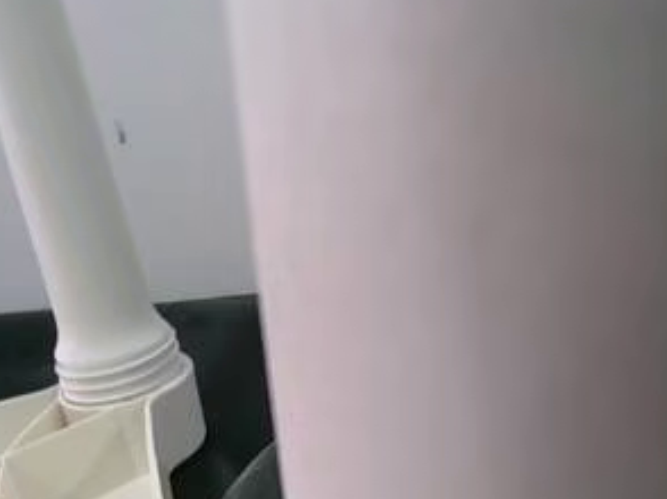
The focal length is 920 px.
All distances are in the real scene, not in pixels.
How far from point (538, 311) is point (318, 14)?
18 millimetres

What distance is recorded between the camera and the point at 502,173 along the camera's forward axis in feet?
0.144

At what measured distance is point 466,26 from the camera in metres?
0.043

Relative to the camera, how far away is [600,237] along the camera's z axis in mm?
43

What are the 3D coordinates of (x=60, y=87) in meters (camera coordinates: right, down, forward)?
(-0.098, -0.058, 0.363)

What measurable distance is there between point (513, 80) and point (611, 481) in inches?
0.84

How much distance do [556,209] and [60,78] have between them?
1.122ft

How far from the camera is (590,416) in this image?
1.79 inches

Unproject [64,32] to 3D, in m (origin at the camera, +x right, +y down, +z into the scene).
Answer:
(-0.096, -0.078, 0.363)

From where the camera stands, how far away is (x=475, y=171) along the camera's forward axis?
44 millimetres

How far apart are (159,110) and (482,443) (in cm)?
51.6

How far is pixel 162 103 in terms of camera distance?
0.545 meters

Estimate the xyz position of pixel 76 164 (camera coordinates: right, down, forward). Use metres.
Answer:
(-0.095, -0.031, 0.371)

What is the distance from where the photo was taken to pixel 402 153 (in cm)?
4.6

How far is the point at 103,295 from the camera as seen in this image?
0.377m

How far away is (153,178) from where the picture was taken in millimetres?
558
